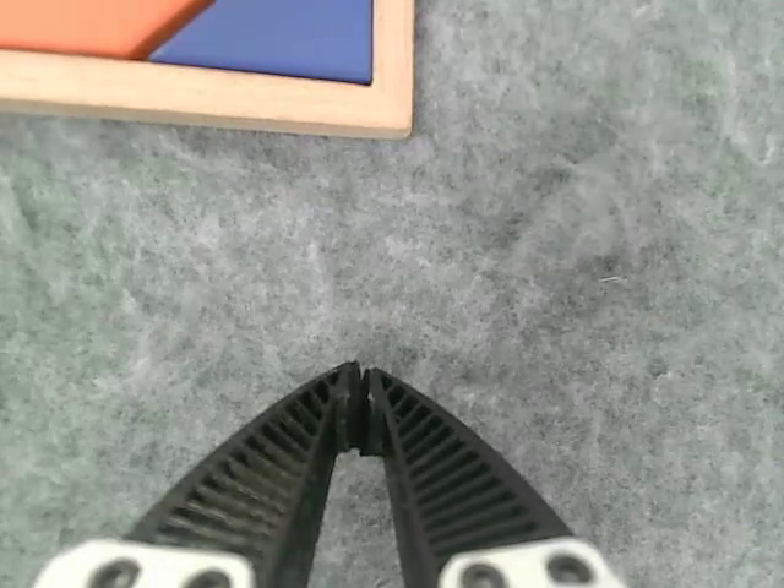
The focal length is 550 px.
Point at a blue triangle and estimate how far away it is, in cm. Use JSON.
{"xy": [320, 39], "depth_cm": 12.8}
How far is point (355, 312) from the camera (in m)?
0.134
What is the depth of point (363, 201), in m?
0.136
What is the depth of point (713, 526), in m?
0.150
